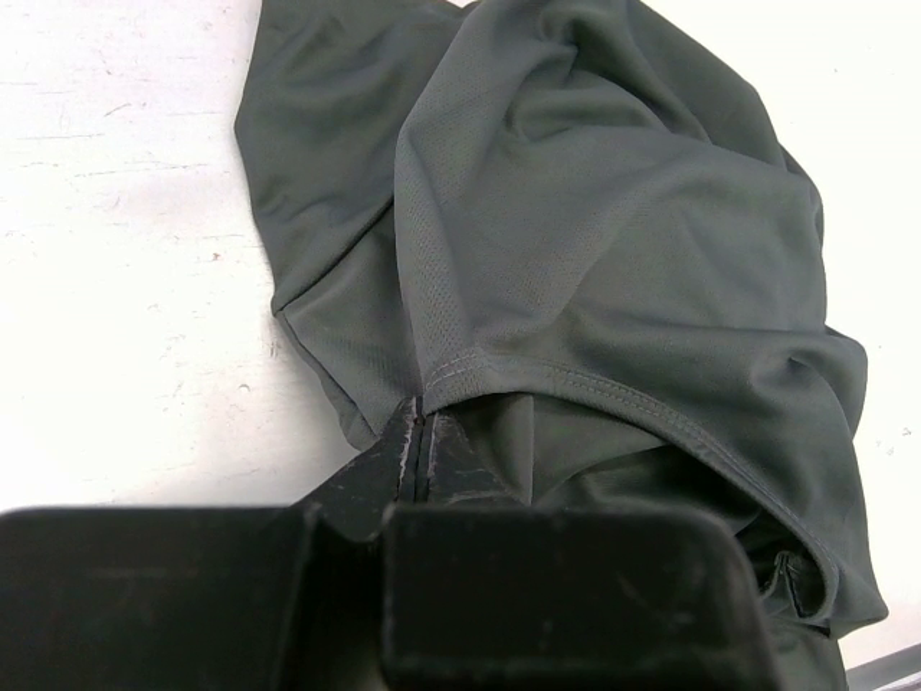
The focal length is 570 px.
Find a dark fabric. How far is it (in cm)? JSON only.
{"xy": [538, 219], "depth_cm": 21.7}
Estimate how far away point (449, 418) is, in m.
0.129
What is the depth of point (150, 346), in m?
0.222
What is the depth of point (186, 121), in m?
0.235
